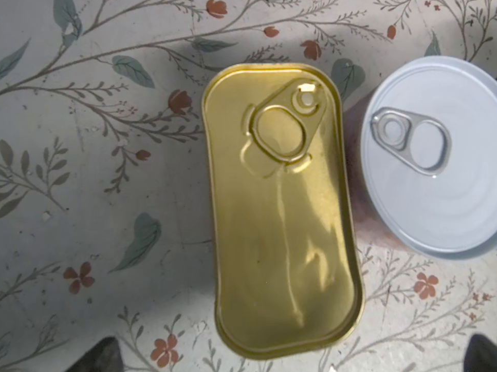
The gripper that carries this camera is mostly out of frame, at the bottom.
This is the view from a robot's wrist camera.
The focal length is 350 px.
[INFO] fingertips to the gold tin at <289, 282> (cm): 3.4
